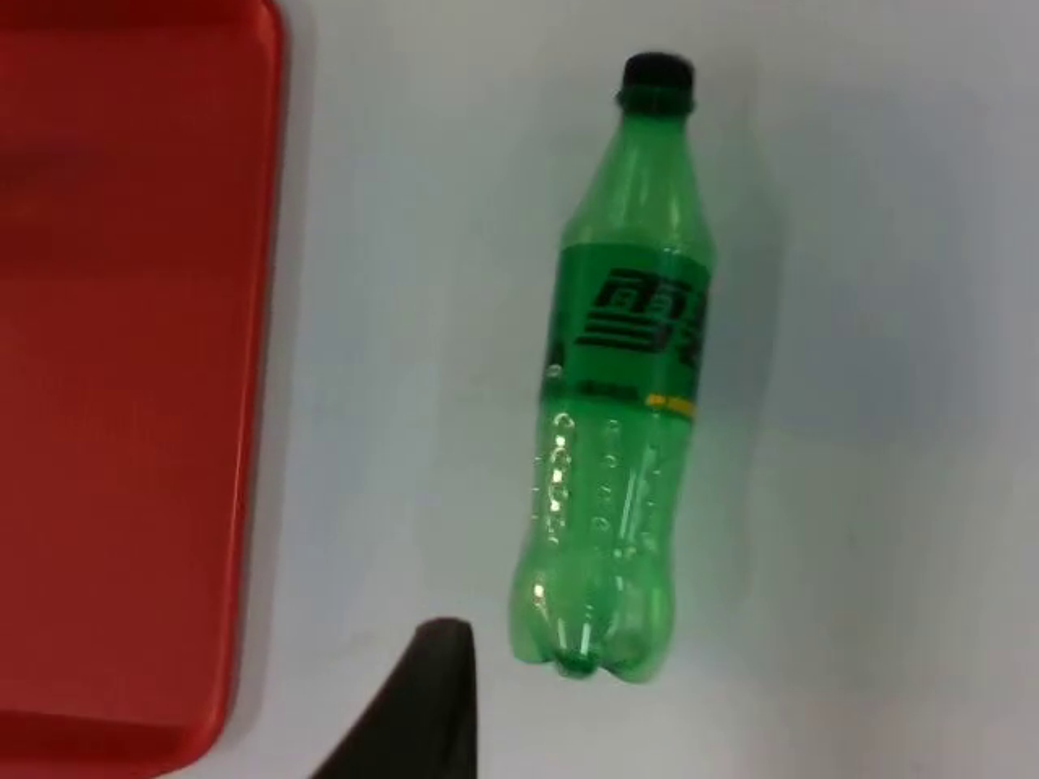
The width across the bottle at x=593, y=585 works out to 6 centimeters.
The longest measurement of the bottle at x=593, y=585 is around 23 centimeters.
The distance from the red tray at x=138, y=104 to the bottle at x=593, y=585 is 30 centimeters.
